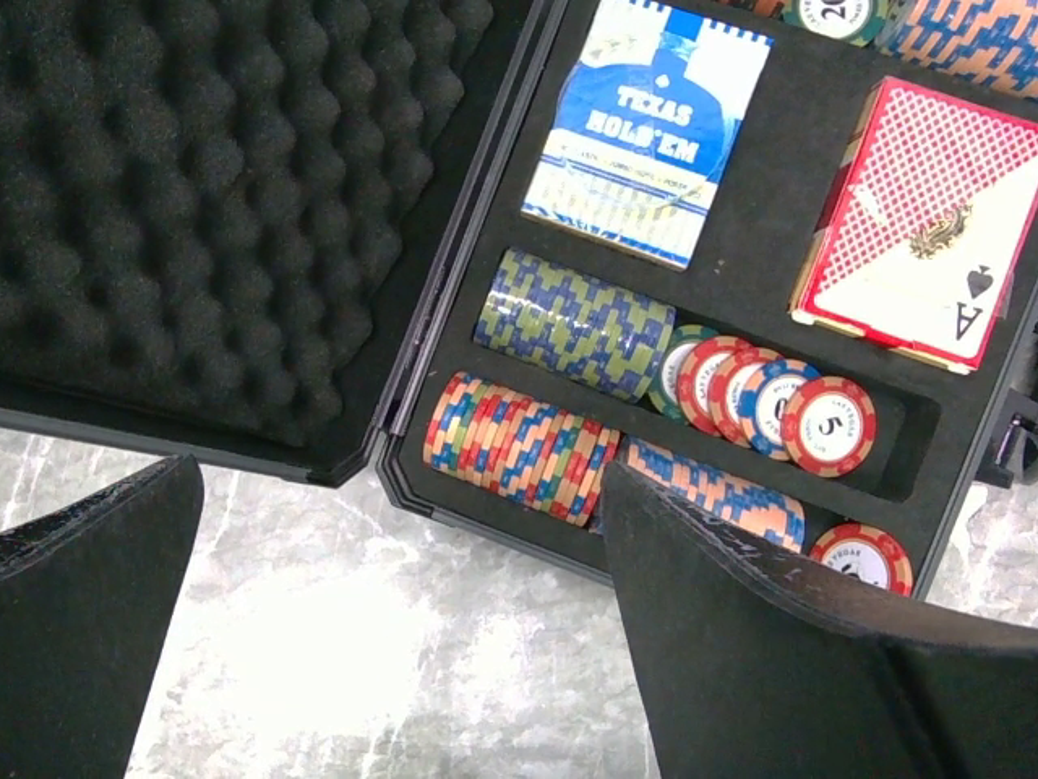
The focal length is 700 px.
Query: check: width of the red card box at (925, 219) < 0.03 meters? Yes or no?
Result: no
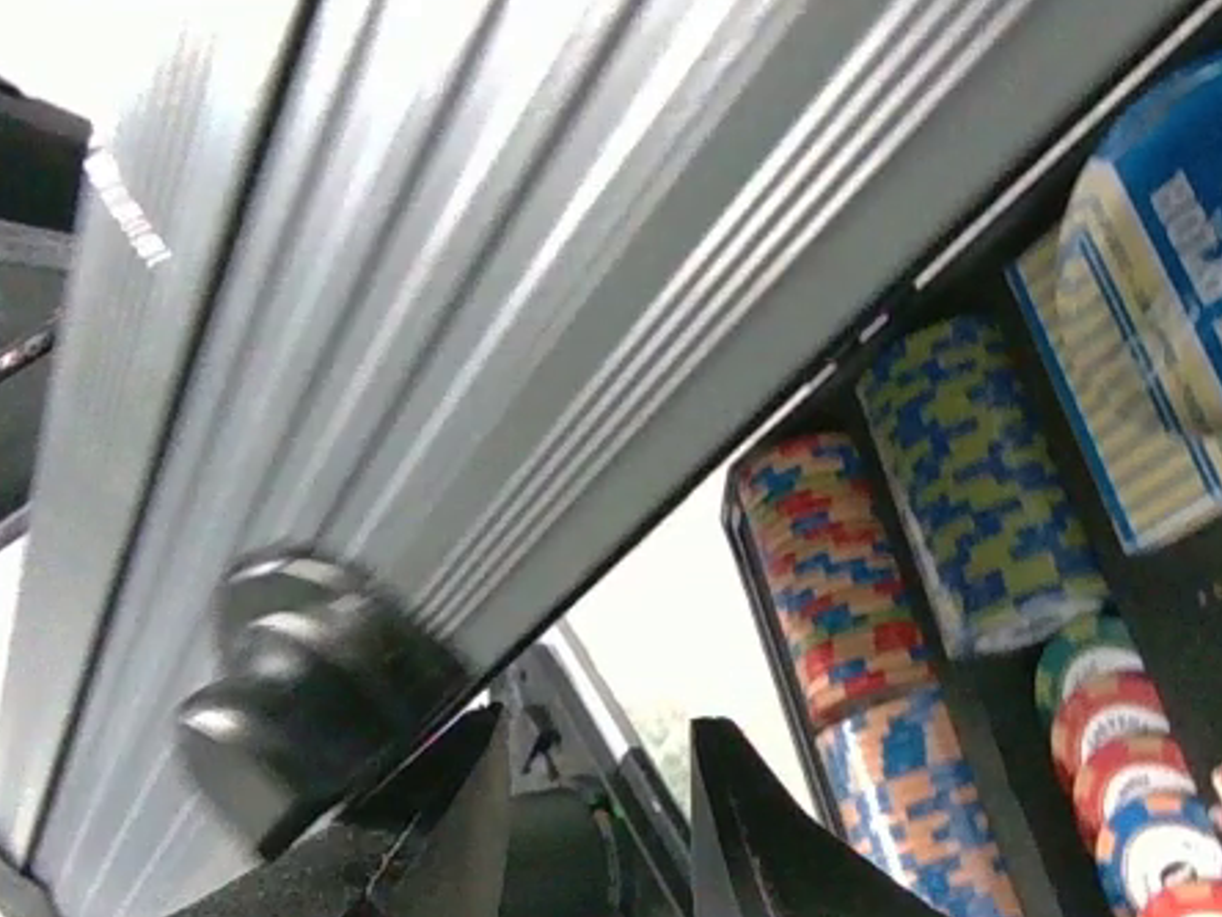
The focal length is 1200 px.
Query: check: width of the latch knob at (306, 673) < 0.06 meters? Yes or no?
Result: yes
